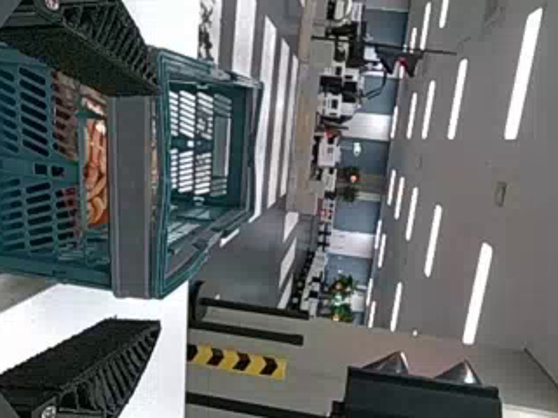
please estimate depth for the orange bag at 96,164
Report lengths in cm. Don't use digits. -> Thirty-nine centimetres
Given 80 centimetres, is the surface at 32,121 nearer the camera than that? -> Yes
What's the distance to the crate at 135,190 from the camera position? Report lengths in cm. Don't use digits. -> Twenty-nine centimetres
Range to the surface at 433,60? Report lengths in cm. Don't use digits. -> Eight hundred five centimetres
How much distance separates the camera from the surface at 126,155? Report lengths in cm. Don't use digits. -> Twenty-nine centimetres
